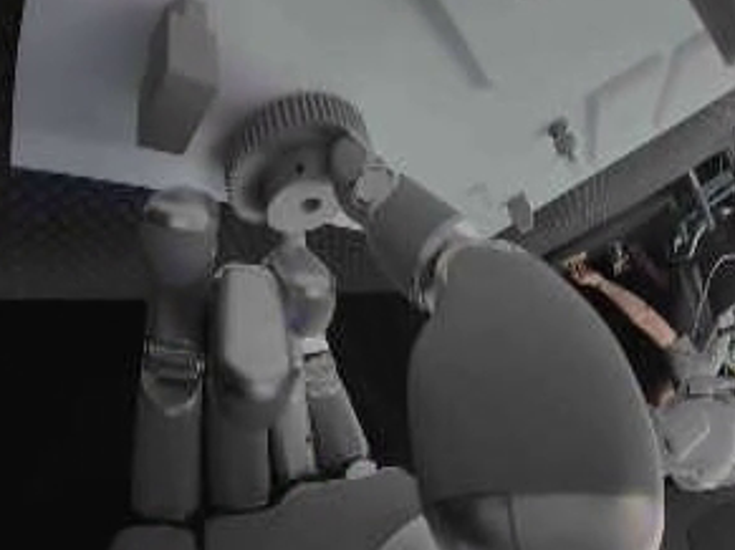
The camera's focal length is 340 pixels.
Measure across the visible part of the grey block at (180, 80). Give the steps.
Real span ≈ 3.2 cm
Opposite edges: (165, 152), (198, 0)
Span in the image = sqrt((198 - 165)^2 + (152 - 0)^2) = 156 px
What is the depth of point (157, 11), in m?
0.07
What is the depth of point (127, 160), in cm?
10.1
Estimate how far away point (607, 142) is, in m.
0.22
